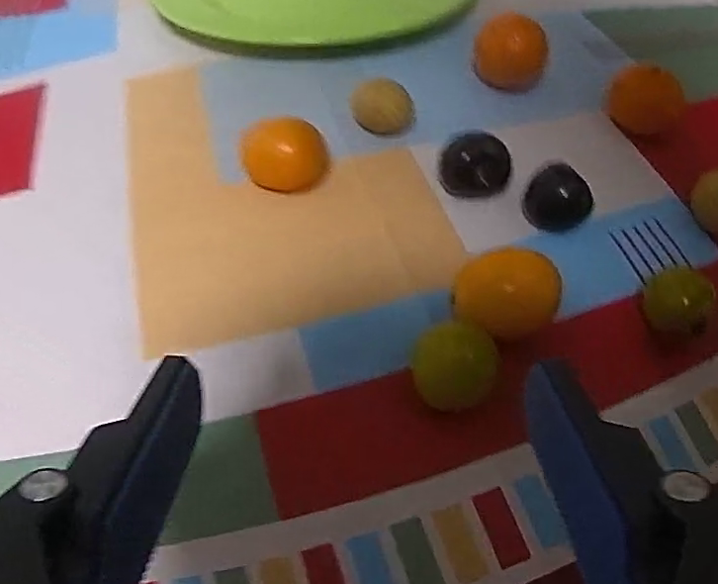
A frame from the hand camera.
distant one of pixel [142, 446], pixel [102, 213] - Pixel [102, 213]
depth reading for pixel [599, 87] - 307mm
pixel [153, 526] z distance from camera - 88mm
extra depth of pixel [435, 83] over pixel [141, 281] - 79mm
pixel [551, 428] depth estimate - 103mm
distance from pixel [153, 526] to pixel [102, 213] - 189mm
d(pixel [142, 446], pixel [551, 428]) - 69mm
